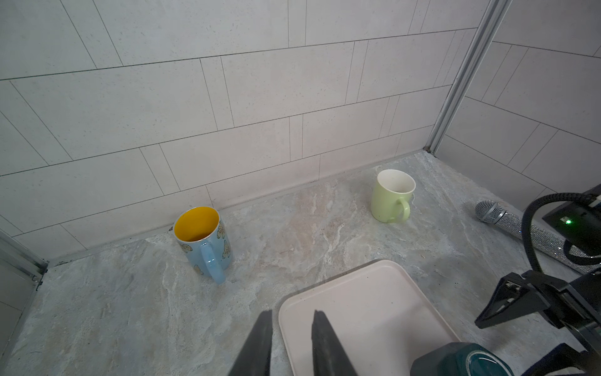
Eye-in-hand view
Which way is the blue butterfly mug at pixel column 202, row 240, left or right of the gripper jaws? Answer: Left.
fingertips to the blue butterfly mug at pixel column 202, row 240, forward component along the gripper's pointing direction only? No need to be exact. Answer: 236 mm.
